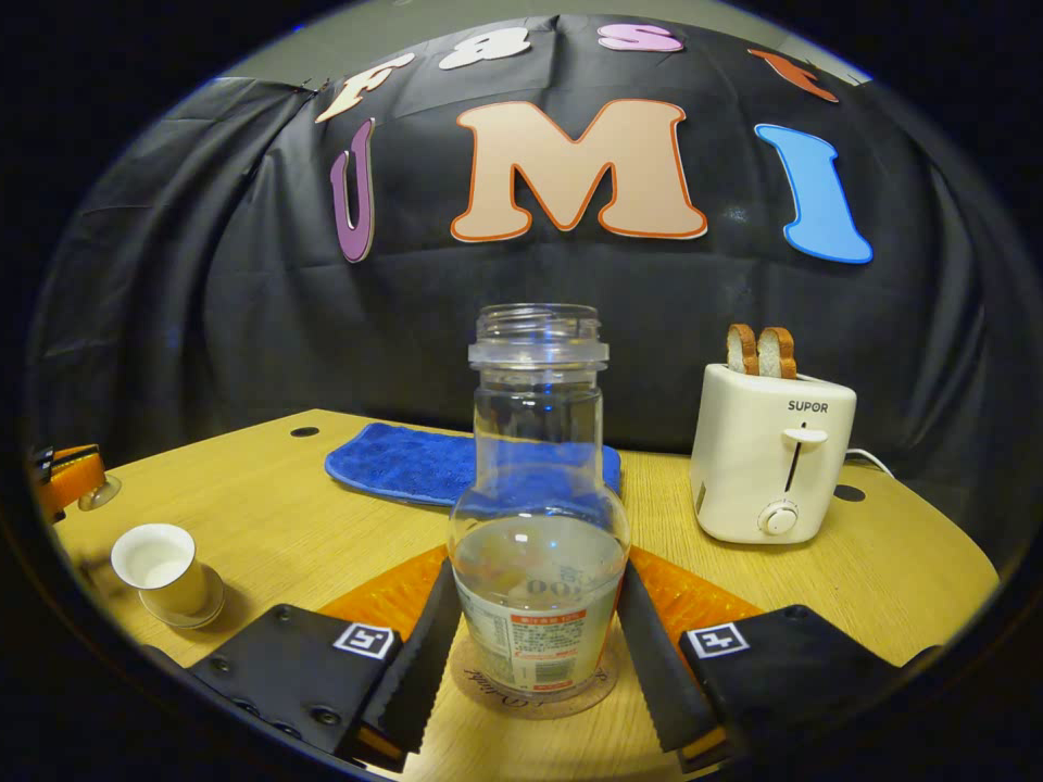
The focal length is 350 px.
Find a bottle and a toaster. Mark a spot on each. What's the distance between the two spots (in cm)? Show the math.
Bottle: at (540, 528), depth ≈ 9.1 cm
Toaster: at (773, 436), depth ≈ 22.4 cm
Gap across the image ≈ 17.7 cm
Depth gap = 22.4 - 9.1 = 13.3 cm
Distance = sqrt(gap across the image^2 + depth gap^2) = sqrt(17.7^2 + 13.3^2) = 22.1 cm
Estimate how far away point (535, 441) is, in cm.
9.1
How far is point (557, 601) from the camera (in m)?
0.083
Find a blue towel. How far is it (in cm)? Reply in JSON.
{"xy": [400, 463], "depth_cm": 38.9}
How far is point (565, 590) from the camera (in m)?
0.085
